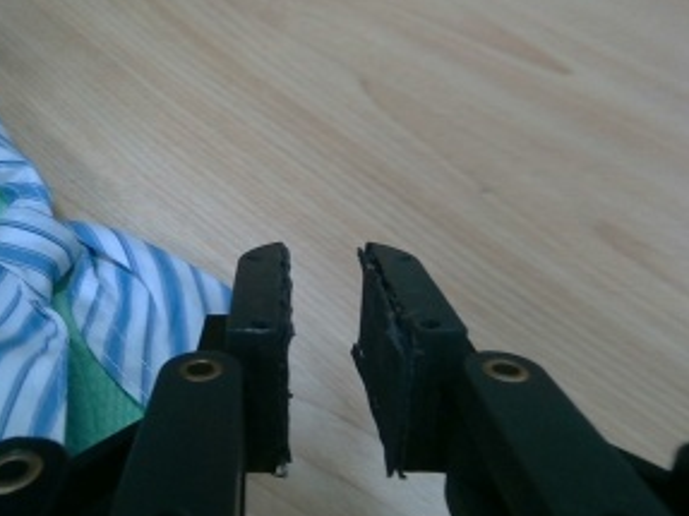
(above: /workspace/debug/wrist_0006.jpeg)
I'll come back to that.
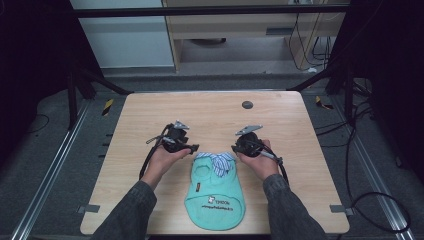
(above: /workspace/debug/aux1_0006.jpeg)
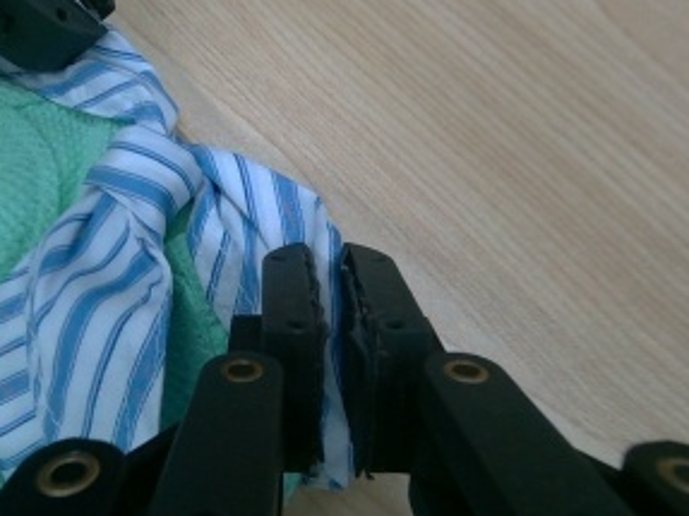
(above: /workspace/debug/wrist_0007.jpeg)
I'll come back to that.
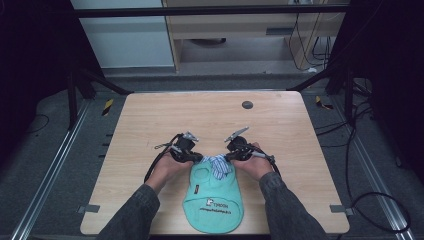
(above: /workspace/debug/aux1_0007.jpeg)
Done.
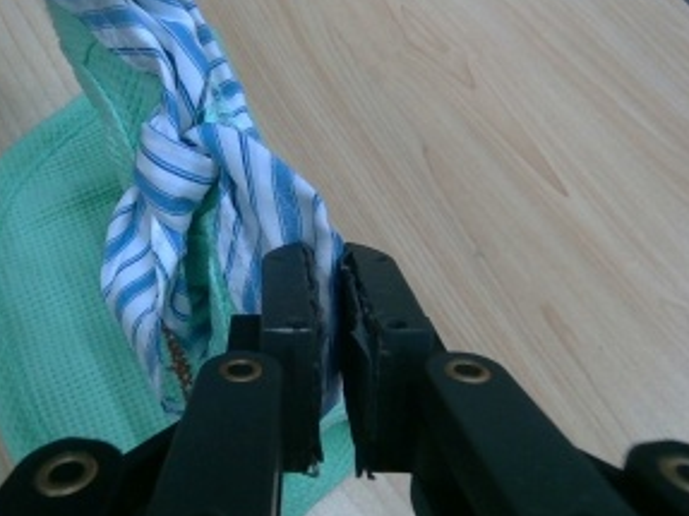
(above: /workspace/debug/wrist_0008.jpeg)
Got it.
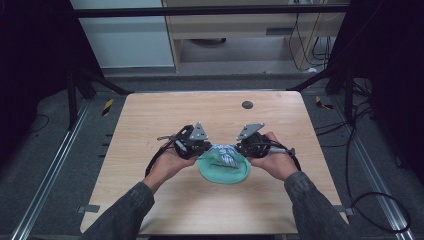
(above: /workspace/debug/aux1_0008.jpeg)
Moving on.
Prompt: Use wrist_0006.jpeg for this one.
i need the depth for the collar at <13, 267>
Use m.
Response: 0.12

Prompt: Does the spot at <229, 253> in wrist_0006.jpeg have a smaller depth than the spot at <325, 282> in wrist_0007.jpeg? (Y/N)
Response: N

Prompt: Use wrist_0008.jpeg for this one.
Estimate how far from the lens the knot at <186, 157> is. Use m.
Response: 0.10

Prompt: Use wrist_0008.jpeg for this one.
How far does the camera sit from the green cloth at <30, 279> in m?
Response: 0.18

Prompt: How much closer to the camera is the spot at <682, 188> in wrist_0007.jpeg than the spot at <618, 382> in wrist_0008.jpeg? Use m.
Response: 0.10

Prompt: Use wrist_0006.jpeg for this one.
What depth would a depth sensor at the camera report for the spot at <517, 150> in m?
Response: 0.18

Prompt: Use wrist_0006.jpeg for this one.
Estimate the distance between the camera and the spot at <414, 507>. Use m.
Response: 0.13

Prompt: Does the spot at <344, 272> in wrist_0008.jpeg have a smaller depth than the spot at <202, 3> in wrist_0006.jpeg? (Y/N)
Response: Y

